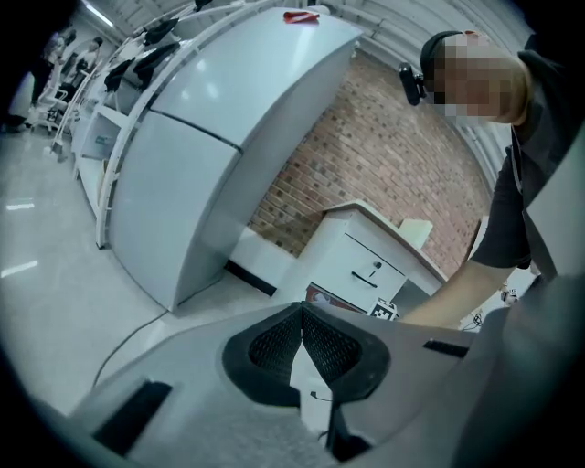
Input: is the spot at pixel (285, 132) nearer to camera compared to the spot at pixel (309, 173)
Yes or no?
Output: yes
Input: Of the spot at pixel (179, 276) and the spot at pixel (405, 192), which has the smaller depth?
Output: the spot at pixel (179, 276)
Input: how far the brick wall seen at (384, 154) from the spot at pixel (285, 132)
Report lengths in millimetres. No need to be exact. Spell it out.
Output: eight hundred ten millimetres
Input: Compute the depth of the brick wall seen at (384, 154) in camera coordinates. Report lengths in millimetres. No need to be exact. Spell it out.
Output: eight hundred fifty-three millimetres
